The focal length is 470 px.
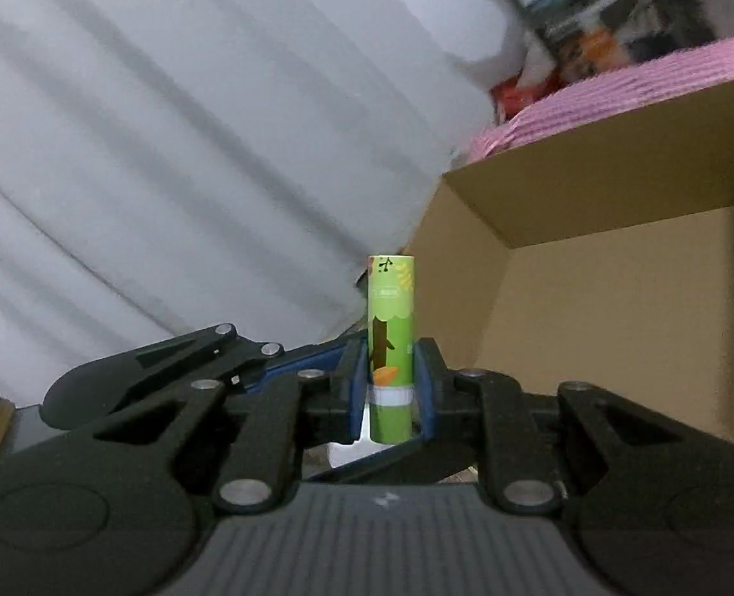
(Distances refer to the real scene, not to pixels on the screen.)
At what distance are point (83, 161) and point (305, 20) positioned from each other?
2.645 feet

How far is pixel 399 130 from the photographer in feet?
4.77

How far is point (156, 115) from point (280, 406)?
1274 millimetres

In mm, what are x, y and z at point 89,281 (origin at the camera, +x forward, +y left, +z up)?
(1027, 668, 20)

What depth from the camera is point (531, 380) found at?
37.7 cm

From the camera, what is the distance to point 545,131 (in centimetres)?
51.7

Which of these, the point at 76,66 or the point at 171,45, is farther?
the point at 171,45

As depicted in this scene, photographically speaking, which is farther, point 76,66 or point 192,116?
point 192,116

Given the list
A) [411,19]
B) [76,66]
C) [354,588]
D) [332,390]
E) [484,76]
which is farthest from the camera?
[484,76]

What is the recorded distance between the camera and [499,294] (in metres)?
0.46

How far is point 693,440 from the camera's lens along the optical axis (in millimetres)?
61

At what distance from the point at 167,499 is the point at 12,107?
128.2 cm

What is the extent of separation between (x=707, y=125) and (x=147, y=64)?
1277 mm

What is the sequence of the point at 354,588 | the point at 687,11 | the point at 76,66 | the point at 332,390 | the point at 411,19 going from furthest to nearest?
the point at 411,19
the point at 76,66
the point at 687,11
the point at 332,390
the point at 354,588

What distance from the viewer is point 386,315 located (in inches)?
5.90

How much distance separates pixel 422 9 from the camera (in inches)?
51.46

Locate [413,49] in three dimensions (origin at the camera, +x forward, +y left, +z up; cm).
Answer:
(137.9, -14.4, 78.0)

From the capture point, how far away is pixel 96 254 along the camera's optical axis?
3.411 ft

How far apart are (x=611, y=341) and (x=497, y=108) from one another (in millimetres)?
1303

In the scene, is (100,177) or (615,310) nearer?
(615,310)

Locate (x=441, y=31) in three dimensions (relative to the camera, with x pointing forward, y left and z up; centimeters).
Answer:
(135.4, -23.5, 84.2)

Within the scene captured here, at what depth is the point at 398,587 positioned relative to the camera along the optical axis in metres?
0.04

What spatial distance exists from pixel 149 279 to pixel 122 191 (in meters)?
0.24
